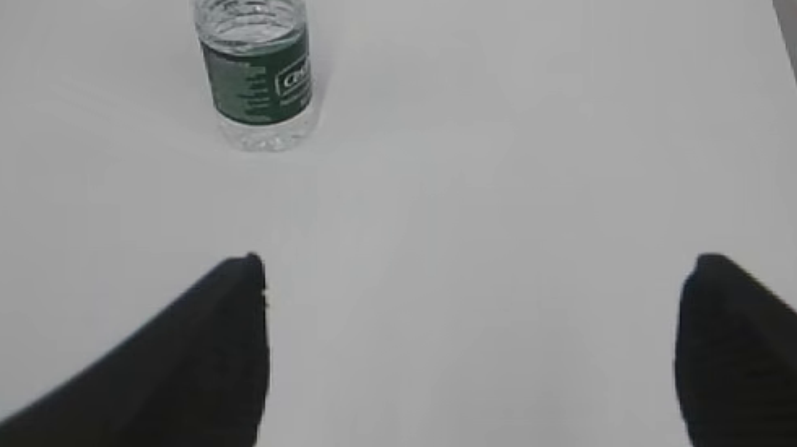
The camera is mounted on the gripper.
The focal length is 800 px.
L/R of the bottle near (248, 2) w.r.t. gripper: left
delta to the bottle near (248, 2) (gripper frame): left 11.1 cm, then down 4.5 cm, then forward 31.2 cm
